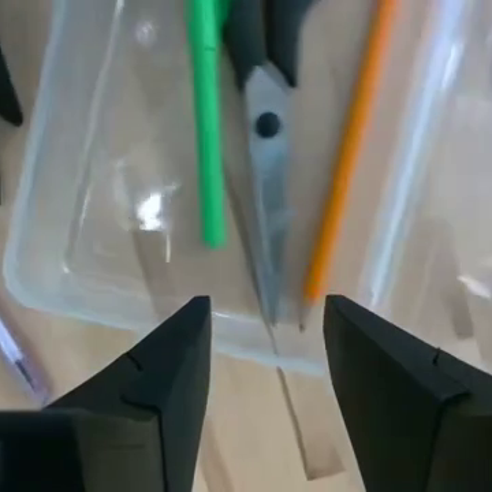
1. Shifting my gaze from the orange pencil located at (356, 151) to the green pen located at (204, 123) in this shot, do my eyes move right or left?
left
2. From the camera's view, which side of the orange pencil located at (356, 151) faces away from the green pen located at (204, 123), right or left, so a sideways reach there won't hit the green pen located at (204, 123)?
right
